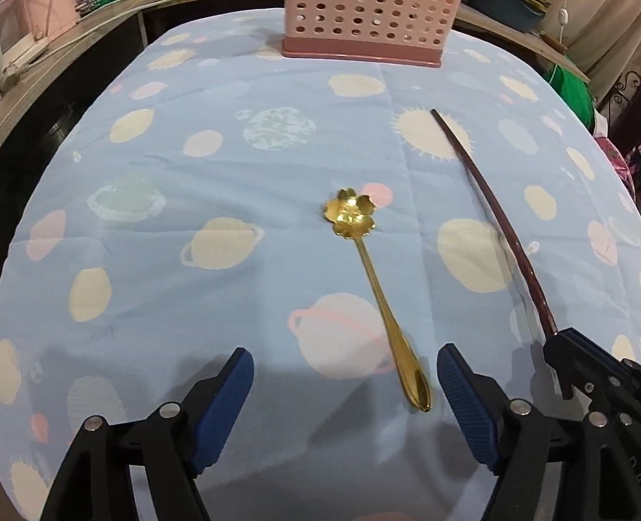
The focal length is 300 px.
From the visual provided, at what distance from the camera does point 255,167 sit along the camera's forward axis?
0.180m

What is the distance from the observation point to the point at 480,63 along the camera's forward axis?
12.19 inches

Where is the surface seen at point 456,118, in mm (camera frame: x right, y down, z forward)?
(118, -128, 221)

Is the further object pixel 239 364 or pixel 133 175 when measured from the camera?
pixel 133 175

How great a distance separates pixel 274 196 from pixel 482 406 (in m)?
0.148

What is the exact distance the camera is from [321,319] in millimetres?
138

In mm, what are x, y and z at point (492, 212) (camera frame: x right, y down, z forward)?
(116, -34, 175)

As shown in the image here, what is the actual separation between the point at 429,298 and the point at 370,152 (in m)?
0.107

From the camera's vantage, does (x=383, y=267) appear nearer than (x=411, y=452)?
No

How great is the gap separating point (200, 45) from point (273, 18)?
13.3 cm

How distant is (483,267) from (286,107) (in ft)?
0.605

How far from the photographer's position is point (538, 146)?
0.720ft

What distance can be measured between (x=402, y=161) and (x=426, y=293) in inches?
3.77

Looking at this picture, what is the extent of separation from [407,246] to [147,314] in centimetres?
14.5

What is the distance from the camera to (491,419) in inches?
2.49

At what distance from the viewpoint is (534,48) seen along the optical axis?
16.73 inches

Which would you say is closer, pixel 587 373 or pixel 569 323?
pixel 587 373

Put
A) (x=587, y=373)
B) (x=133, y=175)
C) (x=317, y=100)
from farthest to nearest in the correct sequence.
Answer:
(x=317, y=100) > (x=133, y=175) > (x=587, y=373)

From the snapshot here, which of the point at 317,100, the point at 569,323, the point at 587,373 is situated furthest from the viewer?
the point at 317,100

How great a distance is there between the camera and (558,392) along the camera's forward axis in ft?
0.393

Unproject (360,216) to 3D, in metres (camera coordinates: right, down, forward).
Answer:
(0.021, -0.024, 0.157)

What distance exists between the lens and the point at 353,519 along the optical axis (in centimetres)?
9.4

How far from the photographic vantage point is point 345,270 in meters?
0.150
